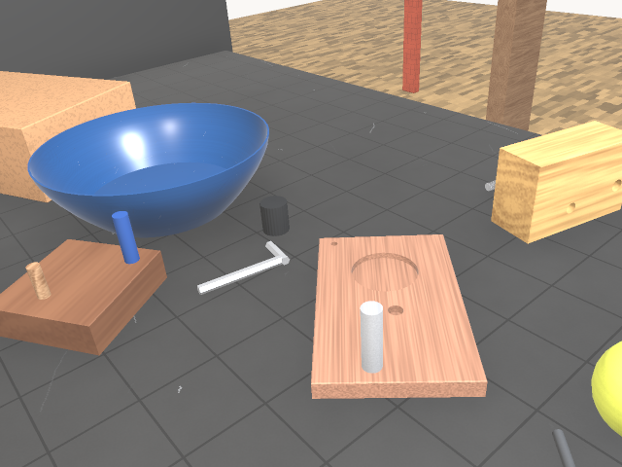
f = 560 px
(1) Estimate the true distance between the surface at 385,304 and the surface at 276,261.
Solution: About 8.1 centimeters
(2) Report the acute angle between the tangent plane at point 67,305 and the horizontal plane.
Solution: About 0 degrees
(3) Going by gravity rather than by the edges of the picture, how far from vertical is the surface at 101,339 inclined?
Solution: About 0 degrees
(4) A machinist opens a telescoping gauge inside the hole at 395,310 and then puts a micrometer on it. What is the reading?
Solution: About 0.8 centimeters
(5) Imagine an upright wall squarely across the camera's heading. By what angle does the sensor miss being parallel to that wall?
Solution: About 31 degrees
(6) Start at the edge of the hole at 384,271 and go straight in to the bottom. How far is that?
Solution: About 0.4 centimeters
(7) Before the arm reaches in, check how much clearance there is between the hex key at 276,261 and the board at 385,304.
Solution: About 1.8 centimeters
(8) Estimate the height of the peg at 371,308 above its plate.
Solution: About 3.4 centimeters
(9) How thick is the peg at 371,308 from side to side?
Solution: About 1.0 centimeters
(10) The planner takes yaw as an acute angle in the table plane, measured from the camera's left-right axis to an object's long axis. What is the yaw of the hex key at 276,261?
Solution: About 30 degrees
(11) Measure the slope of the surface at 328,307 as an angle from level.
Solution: About 0 degrees
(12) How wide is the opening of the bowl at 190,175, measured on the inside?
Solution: About 16.6 centimeters
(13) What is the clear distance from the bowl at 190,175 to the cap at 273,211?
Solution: About 1.7 centimeters
